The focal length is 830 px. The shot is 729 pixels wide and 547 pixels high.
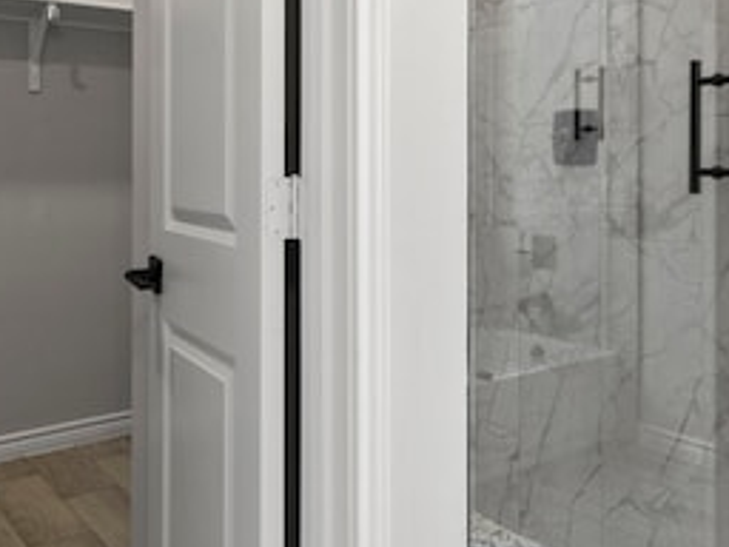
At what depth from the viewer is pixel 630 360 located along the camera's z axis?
7.39ft

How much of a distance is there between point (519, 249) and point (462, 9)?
1.14m

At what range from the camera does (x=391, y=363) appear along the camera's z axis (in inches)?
48.2

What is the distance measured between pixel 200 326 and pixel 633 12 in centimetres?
141

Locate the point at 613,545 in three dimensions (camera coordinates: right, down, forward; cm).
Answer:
(67, 71, 228)

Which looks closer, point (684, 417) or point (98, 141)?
point (684, 417)

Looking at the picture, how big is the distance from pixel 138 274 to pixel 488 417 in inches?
37.7

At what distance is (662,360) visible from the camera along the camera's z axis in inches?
86.0

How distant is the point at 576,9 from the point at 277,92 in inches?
52.1

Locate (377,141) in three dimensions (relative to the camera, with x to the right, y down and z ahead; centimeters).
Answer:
(2, -19, 116)

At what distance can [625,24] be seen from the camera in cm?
214

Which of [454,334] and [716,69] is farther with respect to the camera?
[716,69]

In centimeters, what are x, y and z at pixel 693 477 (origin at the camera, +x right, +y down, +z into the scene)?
(84, 50, 213)

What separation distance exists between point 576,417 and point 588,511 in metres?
0.25

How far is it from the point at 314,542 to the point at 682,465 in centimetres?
126

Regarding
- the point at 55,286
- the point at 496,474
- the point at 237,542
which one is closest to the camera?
the point at 237,542

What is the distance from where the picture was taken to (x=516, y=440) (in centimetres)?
235

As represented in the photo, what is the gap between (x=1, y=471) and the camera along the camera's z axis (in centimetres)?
335

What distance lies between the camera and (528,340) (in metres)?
2.35

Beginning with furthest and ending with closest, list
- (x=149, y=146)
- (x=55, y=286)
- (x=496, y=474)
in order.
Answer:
(x=55, y=286) → (x=496, y=474) → (x=149, y=146)

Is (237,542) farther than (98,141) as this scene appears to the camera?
No

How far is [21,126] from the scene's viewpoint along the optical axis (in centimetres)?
333

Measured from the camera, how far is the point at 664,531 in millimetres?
2181
